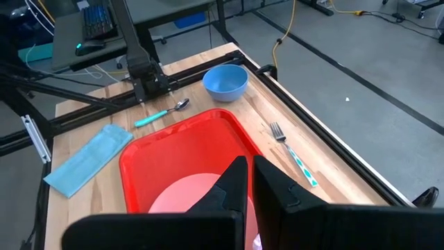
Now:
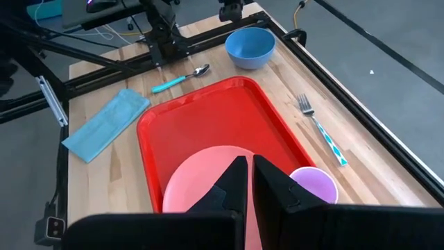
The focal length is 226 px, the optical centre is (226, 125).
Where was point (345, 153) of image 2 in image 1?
[315, 175]
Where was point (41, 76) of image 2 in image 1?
[27, 115]
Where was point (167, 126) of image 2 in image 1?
[149, 157]
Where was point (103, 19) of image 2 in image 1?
[91, 61]
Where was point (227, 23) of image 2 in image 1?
[206, 61]
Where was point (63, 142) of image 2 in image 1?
[45, 179]
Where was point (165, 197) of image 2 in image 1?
hidden
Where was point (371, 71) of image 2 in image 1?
[346, 99]
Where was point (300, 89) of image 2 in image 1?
[272, 118]
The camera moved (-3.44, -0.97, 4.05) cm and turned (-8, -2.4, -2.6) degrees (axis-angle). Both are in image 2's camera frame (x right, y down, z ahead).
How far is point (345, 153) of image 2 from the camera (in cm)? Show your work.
Same point in image 1: (315, 175)
Lens distortion: small
Corrected for the turn = (315, 175) rotated by (8, 2.4, 2.6) degrees = (322, 147)
Parallax in x = 322 - 345 = -23 px
Pixels from centre = 322 - 226 = 96 px
Depth = (focal length * move right - pixels from centre * move ahead) / parallax = (226 * (-3.44) - 96 * 4.05) / (-23) = (-777.44 - 388.8) / (-23) = -1166.24 / (-23) = 50.7 cm
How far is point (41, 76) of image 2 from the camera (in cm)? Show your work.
Same point in image 1: (27, 115)
Lens distortion: small
Corrected for the turn = (27, 115) rotated by (8, 2.4, 2.6) degrees = (41, 75)
Parallax in y = 75 - 76 = -1 px, too small to triangulate
Depth ~ 63.1 cm
